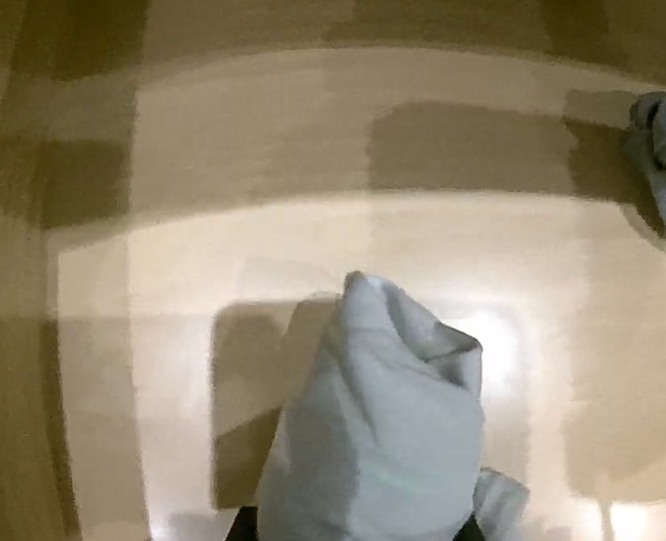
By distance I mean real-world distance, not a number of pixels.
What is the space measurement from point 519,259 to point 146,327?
10.8 cm

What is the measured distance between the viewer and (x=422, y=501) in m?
0.09

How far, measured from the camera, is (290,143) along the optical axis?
0.14 meters

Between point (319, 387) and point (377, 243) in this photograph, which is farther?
point (377, 243)

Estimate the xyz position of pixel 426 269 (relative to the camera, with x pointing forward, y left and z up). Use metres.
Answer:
(0.137, -0.026, 0.001)

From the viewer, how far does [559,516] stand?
125 mm

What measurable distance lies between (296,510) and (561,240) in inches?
4.27

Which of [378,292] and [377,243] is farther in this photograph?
[377,243]

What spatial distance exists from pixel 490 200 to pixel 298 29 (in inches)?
3.25

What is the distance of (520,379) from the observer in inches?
5.20

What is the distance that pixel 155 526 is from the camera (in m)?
0.12

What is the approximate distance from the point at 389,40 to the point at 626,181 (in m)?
0.09

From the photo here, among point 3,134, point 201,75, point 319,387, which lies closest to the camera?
point 319,387

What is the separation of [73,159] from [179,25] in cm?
5.7

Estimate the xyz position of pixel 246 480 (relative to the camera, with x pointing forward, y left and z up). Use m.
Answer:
(0.125, 0.024, -0.056)

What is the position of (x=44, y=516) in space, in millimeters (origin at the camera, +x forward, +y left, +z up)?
(113, 85, -65)

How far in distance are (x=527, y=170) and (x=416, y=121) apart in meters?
0.04

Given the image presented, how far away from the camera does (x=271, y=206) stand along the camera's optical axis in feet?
0.46

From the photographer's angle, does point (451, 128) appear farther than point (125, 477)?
Yes

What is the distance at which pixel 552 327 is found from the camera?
5.32 inches

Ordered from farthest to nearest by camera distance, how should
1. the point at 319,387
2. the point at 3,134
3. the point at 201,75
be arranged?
the point at 201,75 → the point at 3,134 → the point at 319,387

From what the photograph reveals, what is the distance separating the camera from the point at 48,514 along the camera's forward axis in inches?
4.51

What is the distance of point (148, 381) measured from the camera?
0.422 feet
